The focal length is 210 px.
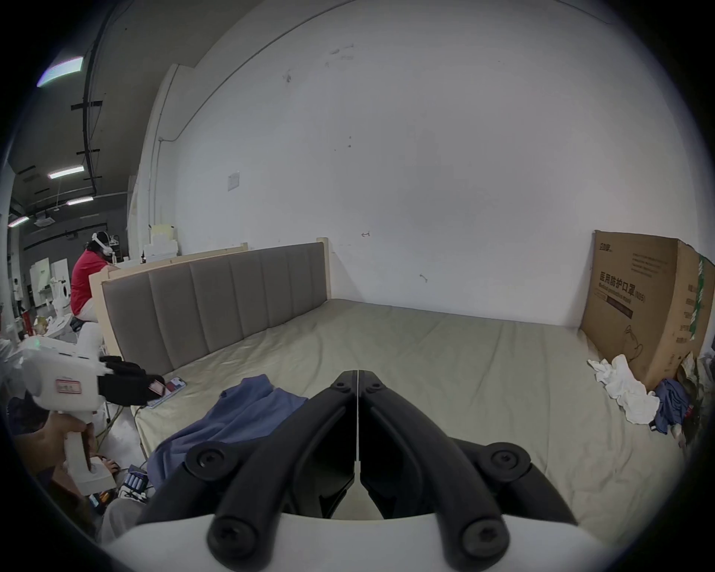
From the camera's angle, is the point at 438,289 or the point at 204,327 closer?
the point at 204,327

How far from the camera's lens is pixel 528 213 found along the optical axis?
741 millimetres

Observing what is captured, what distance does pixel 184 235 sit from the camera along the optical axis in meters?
2.484

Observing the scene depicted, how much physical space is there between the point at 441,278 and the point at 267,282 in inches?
33.30

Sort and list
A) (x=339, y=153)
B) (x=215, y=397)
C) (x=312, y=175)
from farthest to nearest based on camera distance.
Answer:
(x=312, y=175), (x=339, y=153), (x=215, y=397)

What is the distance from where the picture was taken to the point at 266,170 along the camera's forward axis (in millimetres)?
1416

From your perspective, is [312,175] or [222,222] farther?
[222,222]

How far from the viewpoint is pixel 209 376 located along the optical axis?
0.529m

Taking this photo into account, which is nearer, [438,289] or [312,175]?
[438,289]

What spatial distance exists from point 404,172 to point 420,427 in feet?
3.769

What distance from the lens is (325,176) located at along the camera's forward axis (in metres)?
1.207

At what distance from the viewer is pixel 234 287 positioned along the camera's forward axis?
0.753m

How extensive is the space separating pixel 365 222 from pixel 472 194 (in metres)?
0.594

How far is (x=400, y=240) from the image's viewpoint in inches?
42.93

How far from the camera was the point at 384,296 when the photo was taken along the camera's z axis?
120.9cm

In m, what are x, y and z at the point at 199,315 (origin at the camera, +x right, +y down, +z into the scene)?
(-0.567, 0.104, 0.623)

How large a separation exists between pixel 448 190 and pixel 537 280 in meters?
0.625

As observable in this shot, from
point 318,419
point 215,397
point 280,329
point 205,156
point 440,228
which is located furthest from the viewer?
point 205,156

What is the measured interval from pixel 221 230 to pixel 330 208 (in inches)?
56.82

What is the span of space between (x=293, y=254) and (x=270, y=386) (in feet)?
2.250

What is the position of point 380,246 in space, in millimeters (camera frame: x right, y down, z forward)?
(128, -225, 1153)

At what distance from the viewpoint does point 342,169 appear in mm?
1142

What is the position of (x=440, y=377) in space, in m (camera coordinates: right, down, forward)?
(0.238, 0.259, 0.541)
